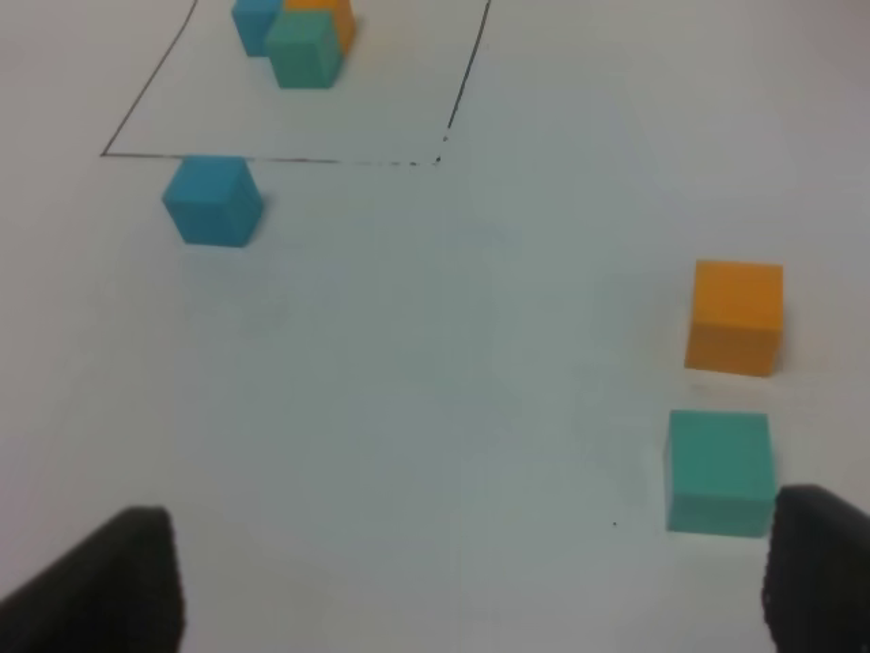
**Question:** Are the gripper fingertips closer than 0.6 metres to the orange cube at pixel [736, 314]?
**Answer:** yes

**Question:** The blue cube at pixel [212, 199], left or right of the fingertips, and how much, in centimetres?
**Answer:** 12.1 left

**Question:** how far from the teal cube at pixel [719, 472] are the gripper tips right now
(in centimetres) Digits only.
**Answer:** 25.4

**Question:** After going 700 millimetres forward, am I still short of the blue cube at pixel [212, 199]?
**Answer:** no

